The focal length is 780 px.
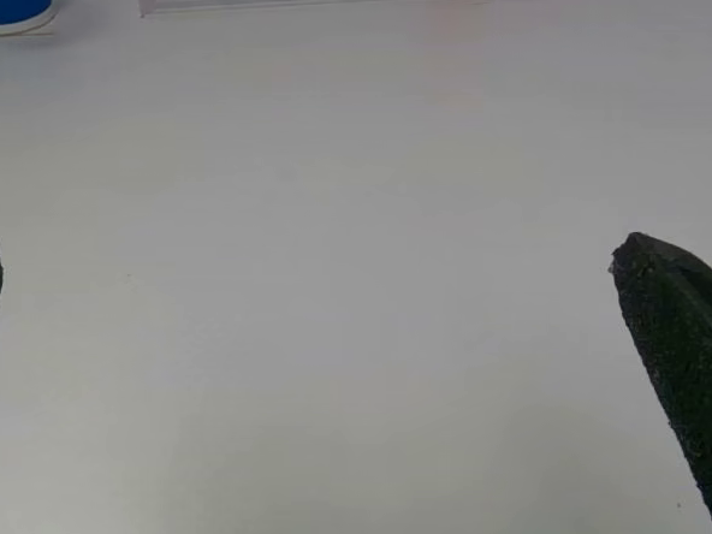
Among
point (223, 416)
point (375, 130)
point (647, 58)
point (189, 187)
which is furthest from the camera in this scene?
point (647, 58)

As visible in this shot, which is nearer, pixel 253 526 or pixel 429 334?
pixel 253 526

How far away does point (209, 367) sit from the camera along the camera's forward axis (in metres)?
0.278

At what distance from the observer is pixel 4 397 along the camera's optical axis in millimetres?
263

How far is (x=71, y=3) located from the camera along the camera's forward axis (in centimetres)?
54.4

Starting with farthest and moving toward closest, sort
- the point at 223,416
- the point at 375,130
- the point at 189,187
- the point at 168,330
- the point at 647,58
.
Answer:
the point at 647,58 → the point at 375,130 → the point at 189,187 → the point at 168,330 → the point at 223,416

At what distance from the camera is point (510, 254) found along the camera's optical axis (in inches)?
13.05

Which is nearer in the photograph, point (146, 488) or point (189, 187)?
point (146, 488)

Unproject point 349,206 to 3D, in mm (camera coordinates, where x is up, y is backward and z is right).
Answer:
(27, -355, -4)

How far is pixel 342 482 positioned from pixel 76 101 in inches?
11.56

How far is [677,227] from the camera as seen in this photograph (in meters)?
0.348

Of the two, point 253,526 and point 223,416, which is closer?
point 253,526

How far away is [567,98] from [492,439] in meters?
0.236

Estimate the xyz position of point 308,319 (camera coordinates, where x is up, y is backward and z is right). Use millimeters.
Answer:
(-20, -299, -19)

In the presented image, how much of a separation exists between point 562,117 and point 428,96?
6.9 cm

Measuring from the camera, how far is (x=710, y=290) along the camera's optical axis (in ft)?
0.365

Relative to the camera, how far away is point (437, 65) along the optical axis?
463 mm

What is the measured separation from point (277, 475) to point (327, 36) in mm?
327

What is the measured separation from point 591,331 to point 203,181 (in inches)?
7.29

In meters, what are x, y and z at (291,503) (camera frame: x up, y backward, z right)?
(-0.073, -0.237, -0.020)

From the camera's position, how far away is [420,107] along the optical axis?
426mm

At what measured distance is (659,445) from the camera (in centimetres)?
25.9

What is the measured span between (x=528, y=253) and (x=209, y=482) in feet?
0.541
